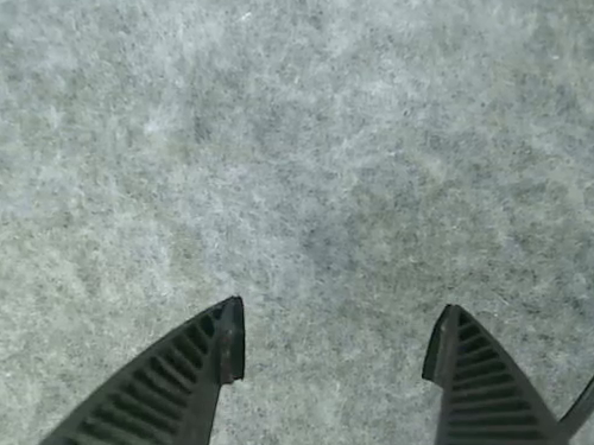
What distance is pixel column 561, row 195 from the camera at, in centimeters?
I'd estimate 17 cm.
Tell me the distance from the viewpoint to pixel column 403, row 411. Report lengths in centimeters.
Somewhere near 17 cm.
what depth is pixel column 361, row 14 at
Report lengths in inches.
6 in from the camera.
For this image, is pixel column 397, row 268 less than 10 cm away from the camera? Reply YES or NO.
NO
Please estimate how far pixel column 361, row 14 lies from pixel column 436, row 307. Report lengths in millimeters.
Around 92 mm, point to point.
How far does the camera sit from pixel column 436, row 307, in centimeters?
Depth: 17 cm.
